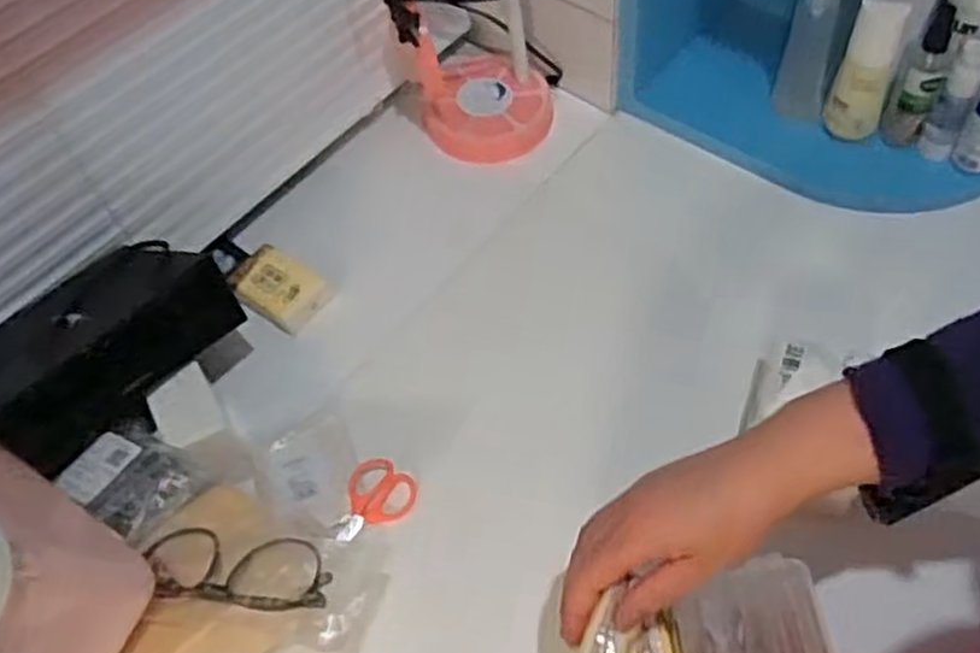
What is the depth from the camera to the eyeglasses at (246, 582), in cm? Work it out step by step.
Edges: (145, 560), (332, 579)
Actual span across the line of sight ≈ 12.1 cm
Span in the image = sqrt((332 - 145)^2 + (579 - 560)^2) = 188 px
Focal length ≈ 880 px
Depth = focal length * actual span / span in the image = 880 * 12.1 / 188 = 56.6 cm
